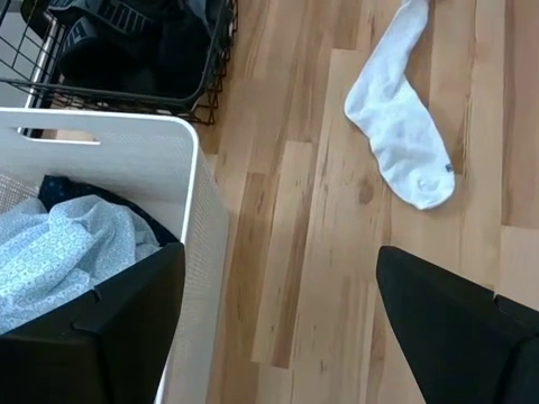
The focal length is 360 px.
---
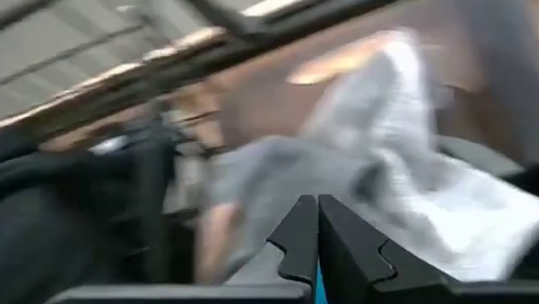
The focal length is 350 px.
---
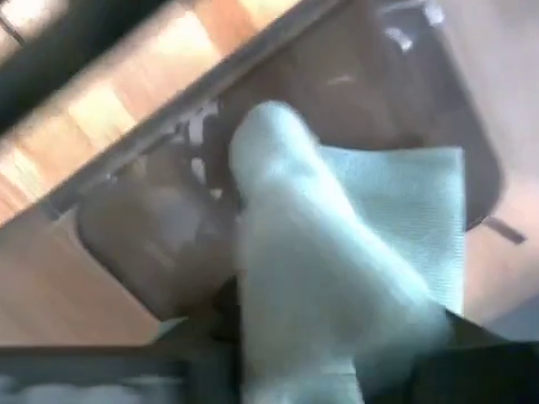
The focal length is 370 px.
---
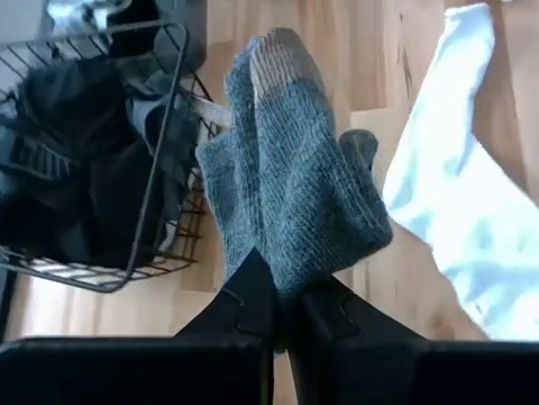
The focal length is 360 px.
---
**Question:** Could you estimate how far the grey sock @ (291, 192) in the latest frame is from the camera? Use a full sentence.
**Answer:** The grey sock @ (291, 192) in the latest frame has a depth from the camera of 3.6 inches.

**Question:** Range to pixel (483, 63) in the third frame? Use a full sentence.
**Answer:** Pixel (483, 63) in the third frame is at a depth of 5.8 inches.

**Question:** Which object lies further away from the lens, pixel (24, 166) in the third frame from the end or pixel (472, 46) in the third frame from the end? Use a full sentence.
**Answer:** Between pixel (24, 166) in the third frame from the end and pixel (472, 46) in the third frame from the end, the object deeper in the scene is pixel (472, 46) in the third frame from the end.

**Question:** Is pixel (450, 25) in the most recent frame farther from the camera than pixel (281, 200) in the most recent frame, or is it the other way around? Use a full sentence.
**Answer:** Seen from the camera, of pixel (450, 25) in the most recent frame and pixel (281, 200) in the most recent frame the further one is pixel (450, 25) in the most recent frame.

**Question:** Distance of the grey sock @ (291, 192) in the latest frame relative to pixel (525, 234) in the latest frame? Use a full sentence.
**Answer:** As the crow flies, pixel (525, 234) in the latest frame to the grey sock @ (291, 192) in the latest frame is 10.3 inches.

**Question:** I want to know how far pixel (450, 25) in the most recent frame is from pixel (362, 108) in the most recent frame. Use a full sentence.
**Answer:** The distance of pixel (450, 25) in the most recent frame from pixel (362, 108) in the most recent frame is about 3.9 inches.

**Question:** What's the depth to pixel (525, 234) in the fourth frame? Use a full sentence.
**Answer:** Pixel (525, 234) in the fourth frame lies at roughly 10.9 inches from the camera.

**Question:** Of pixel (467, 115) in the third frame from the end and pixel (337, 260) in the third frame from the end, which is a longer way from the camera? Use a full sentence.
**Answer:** Seen from the camera, of pixel (467, 115) in the third frame from the end and pixel (337, 260) in the third frame from the end the further one is pixel (467, 115) in the third frame from the end.

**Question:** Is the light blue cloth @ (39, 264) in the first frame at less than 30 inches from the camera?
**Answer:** yes

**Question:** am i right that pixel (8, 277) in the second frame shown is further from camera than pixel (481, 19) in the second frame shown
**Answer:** no

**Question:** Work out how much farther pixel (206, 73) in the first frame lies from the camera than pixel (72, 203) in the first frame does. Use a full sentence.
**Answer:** The front-to-back separation from pixel (72, 203) in the first frame back to pixel (206, 73) in the first frame is 2.2 inches.

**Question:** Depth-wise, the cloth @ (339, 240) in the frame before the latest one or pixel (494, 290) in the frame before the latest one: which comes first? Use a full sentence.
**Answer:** Depth-wise, of the cloth @ (339, 240) in the frame before the latest one and pixel (494, 290) in the frame before the latest one, the nearer is the cloth @ (339, 240) in the frame before the latest one.

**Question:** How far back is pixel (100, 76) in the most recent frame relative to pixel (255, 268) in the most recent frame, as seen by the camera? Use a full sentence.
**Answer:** The additional distance from the camera to pixel (100, 76) in the most recent frame, beyond pixel (255, 268) in the most recent frame, is 9.0 inches.

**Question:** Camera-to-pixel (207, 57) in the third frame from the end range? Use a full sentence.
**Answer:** Measured from the camera, pixel (207, 57) in the third frame from the end is 10.3 inches away.

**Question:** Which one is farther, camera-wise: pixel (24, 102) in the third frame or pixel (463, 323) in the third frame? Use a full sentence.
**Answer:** Seen from the camera, of pixel (24, 102) in the third frame and pixel (463, 323) in the third frame the further one is pixel (24, 102) in the third frame.

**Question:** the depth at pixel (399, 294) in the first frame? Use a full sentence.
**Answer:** Pixel (399, 294) in the first frame is at a depth of 3.7 inches.

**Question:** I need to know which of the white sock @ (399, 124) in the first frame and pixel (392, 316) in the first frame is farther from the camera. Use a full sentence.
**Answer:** Of the pair the white sock @ (399, 124) in the first frame and pixel (392, 316) in the first frame, the one farther out is the white sock @ (399, 124) in the first frame.

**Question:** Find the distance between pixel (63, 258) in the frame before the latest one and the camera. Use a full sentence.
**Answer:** The estimated depth of pixel (63, 258) in the frame before the latest one from the camera is 6.6 inches.

